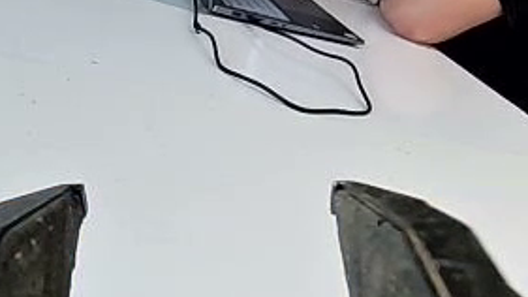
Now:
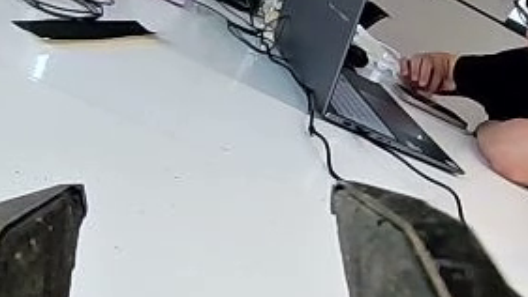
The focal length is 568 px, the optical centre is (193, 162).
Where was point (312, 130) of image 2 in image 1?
[198, 27]
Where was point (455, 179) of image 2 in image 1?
[355, 50]
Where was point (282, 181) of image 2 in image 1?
[164, 85]
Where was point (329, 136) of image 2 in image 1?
[216, 29]
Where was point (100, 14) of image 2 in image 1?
out of view
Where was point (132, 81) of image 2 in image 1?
out of view
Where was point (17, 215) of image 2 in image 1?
on the gripper
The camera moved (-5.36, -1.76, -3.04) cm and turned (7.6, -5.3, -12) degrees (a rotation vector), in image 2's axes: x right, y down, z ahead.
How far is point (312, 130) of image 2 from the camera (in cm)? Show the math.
Match in image 1: (198, 27)
Lens distortion: small
Without the rotation = (198, 27) rotated by (-7.6, 5.3, 12) degrees = (270, 113)
Parallax in x = 270 - 312 = -42 px
Pixels from centre = 270 - 193 = 77 px
Depth = (focal length * move right - pixels from centre * move ahead) / parallax = (568 * (-5.36) - 77 * (-3.04)) / (-42) = (-3044.48 - (-234.08)) / (-42) = -2810.4 / (-42) = 66.9 cm
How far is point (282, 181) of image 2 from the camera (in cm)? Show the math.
Match in image 1: (164, 85)
Lens distortion: small
Without the rotation = (164, 85) rotated by (-7.6, 5.3, 12) degrees = (225, 161)
Parallax in x = 225 - 282 = -57 px
Pixels from centre = 225 - 193 = 32 px
Depth = (focal length * move right - pixels from centre * move ahead) / parallax = (568 * (-5.36) - 32 * (-3.04)) / (-57) = (-3044.48 - (-97.28)) / (-57) = -2947.2 / (-57) = 51.7 cm
